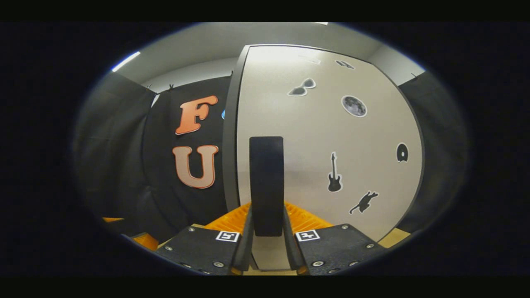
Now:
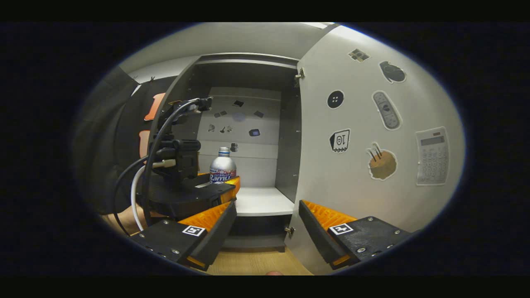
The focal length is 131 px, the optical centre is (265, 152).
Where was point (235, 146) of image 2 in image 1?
hidden
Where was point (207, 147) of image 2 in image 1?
hidden
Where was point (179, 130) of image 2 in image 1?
hidden
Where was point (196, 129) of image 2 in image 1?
hidden
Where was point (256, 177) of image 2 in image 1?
hidden
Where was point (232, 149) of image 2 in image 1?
hidden
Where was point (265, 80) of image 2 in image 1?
hidden
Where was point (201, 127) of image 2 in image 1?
hidden
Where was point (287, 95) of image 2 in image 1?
hidden
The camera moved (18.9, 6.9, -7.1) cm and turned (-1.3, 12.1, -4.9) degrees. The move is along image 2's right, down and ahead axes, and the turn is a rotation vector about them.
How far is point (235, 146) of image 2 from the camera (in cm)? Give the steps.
Match in image 1: hidden, so can't triangulate
Estimated depth ≈ 58.4 cm
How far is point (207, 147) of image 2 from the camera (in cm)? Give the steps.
Match in image 1: hidden, so can't triangulate
Estimated depth ≈ 55.9 cm
